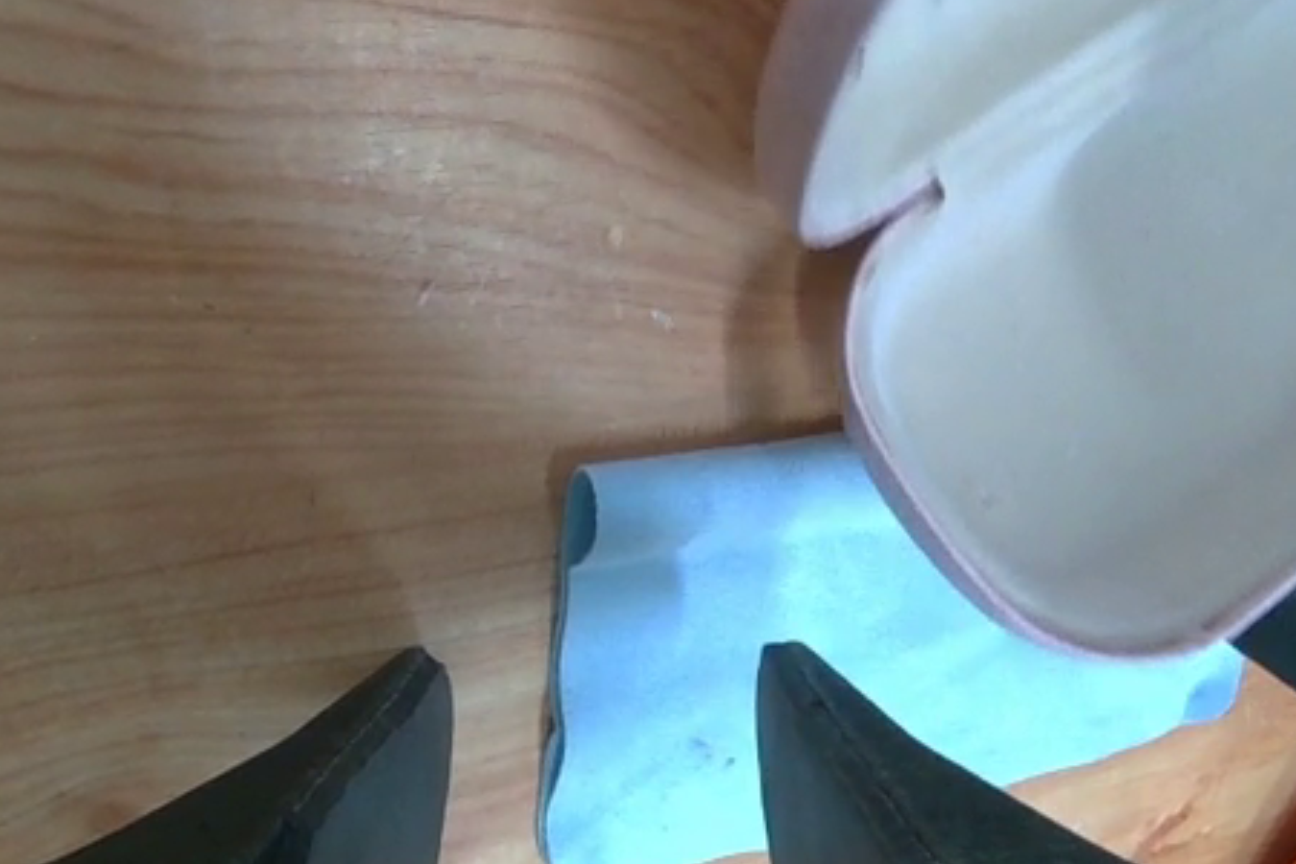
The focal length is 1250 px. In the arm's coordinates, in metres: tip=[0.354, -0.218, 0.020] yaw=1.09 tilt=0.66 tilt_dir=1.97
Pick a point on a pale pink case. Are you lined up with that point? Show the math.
Pale pink case: at (1280, 82)
Spot straight below the gripper: (559, 619)
Offset right in the image ≈ 0.094 m
Offset up in the image ≈ 0.064 m
Image right, in the arm's axes = (cos(yaw), sin(yaw)) = (cos(1.09), sin(1.09)) = (0.462, 0.887)
Image up, in the arm's axes = (-sin(yaw), cos(yaw)) = (-0.887, 0.462)
Move = offset right · image right + offset up · image up = 0.094 · (0.462, 0.887) + 0.064 · (-0.887, 0.462) = (-0.013, 0.113) m
Target = tip + move = (0.354, -0.218) + (-0.013, 0.113) = (0.341, -0.105) m
Length of the move = √((-0.013)² + 0.113²) = 0.114 m
Lined up (within 0.02 m)? 0.114 ≥ 0.02, so no
